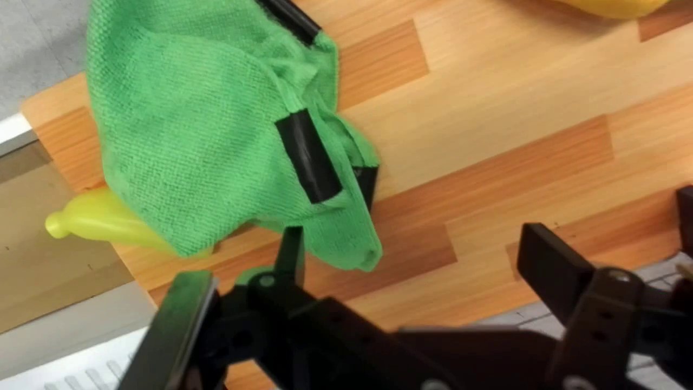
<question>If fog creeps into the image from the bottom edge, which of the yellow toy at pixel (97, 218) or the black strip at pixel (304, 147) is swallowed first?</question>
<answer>The yellow toy.</answer>
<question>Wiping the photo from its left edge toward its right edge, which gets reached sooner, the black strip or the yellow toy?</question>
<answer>The yellow toy.</answer>
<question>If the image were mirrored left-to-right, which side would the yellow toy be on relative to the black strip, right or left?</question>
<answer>Right.</answer>
